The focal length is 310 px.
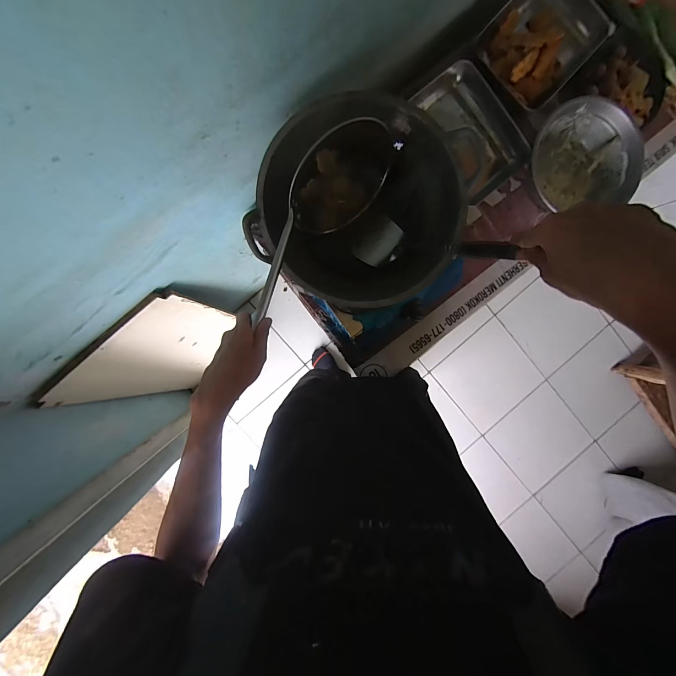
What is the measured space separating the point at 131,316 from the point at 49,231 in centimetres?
32.0

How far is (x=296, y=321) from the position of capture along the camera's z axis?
1387 millimetres

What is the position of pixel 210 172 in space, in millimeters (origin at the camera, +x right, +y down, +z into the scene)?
(-204, -265, 499)

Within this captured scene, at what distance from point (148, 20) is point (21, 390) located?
2.265ft

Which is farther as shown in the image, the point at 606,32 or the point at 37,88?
the point at 606,32

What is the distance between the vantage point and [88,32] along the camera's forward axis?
0.246 metres

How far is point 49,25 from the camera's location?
0.741ft

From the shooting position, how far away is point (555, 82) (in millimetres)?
662

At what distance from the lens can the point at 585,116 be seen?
2.141ft

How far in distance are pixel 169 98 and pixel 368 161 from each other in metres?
0.314

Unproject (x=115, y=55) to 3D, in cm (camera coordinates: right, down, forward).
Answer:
(-19.4, -24.6, 27.3)

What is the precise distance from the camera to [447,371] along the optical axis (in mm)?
1439

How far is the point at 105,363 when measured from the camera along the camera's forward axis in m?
0.738

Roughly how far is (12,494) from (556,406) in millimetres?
1856

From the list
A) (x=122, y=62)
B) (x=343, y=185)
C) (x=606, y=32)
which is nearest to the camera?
(x=122, y=62)

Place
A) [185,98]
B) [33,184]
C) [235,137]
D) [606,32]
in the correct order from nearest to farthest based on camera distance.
[33,184] → [185,98] → [235,137] → [606,32]

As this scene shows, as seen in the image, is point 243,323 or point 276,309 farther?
point 276,309

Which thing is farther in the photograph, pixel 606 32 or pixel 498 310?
pixel 498 310

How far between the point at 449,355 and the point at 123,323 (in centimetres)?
124.4

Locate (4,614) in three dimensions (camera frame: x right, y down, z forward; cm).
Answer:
(-45.9, 37.9, 42.9)

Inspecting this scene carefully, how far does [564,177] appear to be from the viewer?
2.314 feet

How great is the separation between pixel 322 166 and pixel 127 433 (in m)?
0.851

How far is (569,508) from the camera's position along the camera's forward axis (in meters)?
1.443
